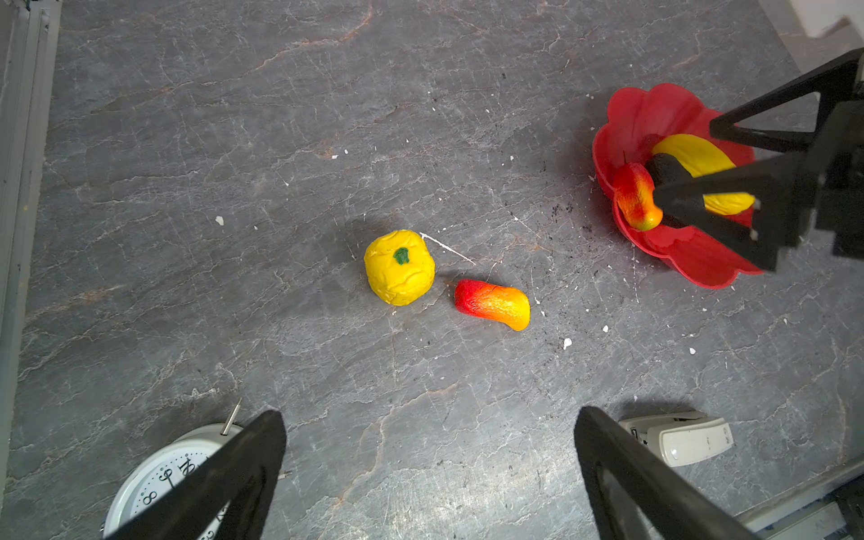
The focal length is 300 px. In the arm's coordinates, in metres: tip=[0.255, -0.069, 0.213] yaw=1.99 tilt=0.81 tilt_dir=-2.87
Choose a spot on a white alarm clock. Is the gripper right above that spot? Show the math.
White alarm clock: pixel (166, 467)
Where the gripper would land: (395, 391)
Gap right in the picture: about -0.158 m
Gap up in the picture: about -0.041 m
Picture right, in the arm's axes = (cos(yaw), sin(yaw)) = (cos(1.99), sin(1.99)) = (-0.407, 0.913)
Picture up, in the arm's axes = (-sin(yaw), cos(yaw)) = (-0.913, -0.407)
Move = gap right * picture right + gap up * picture up = -0.158 * (-0.407, 0.913) + (-0.041) * (-0.913, -0.407) = (0.102, -0.128) m
New position = tip + move = (0.255, -0.069) + (0.102, -0.128) = (0.357, -0.197) m
Distance to move = sqrt(0.102^2 + (-0.128)^2) = 0.164 m
Lined up (within 0.02 m)? 0.164 >= 0.02, so no
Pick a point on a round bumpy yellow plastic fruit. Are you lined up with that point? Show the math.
Round bumpy yellow plastic fruit: pixel (400, 265)
Where the gripper would land: (395, 391)
Gap right in the picture: about -0.002 m
Gap up in the picture: about 0.096 m
Picture right, in the arm's axes = (cos(yaw), sin(yaw)) = (cos(1.99), sin(1.99)) = (-0.407, 0.913)
Picture up, in the arm's axes = (-sin(yaw), cos(yaw)) = (-0.913, -0.407)
Move = gap right * picture right + gap up * picture up = -0.002 * (-0.407, 0.913) + 0.096 * (-0.913, -0.407) = (-0.087, -0.041) m
New position = tip + move = (0.255, -0.069) + (-0.087, -0.041) = (0.168, -0.110) m
Distance to move = sqrt((-0.087)^2 + (-0.041)^2) = 0.096 m
Lined up (within 0.02 m)? 0.096 >= 0.02, so no
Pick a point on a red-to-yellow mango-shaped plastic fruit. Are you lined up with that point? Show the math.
Red-to-yellow mango-shaped plastic fruit: pixel (484, 300)
Where the gripper would land: (395, 391)
Gap right in the picture: about 0.083 m
Gap up in the picture: about 0.077 m
Picture right, in the arm's axes = (cos(yaw), sin(yaw)) = (cos(1.99), sin(1.99)) = (-0.407, 0.913)
Picture up, in the arm's axes = (-sin(yaw), cos(yaw)) = (-0.913, -0.407)
Move = gap right * picture right + gap up * picture up = 0.083 * (-0.407, 0.913) + 0.077 * (-0.913, -0.407) = (-0.104, 0.044) m
New position = tip + move = (0.255, -0.069) + (-0.104, 0.044) = (0.151, -0.025) m
Distance to move = sqrt((-0.104)^2 + 0.044^2) = 0.113 m
Lined up (within 0.02 m)? 0.113 >= 0.02, so no
